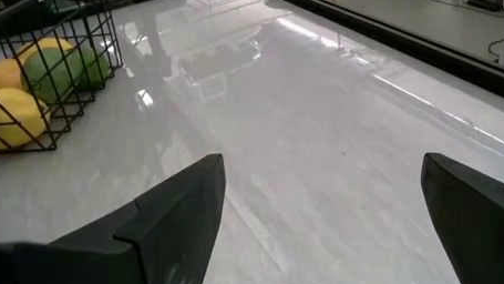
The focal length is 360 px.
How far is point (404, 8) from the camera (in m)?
2.85
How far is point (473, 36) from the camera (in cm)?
237.5
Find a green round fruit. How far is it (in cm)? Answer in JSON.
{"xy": [50, 78], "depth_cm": 33.8}
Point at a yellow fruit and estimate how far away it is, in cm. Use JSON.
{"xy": [18, 102], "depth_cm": 31.2}
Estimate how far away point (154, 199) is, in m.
0.07
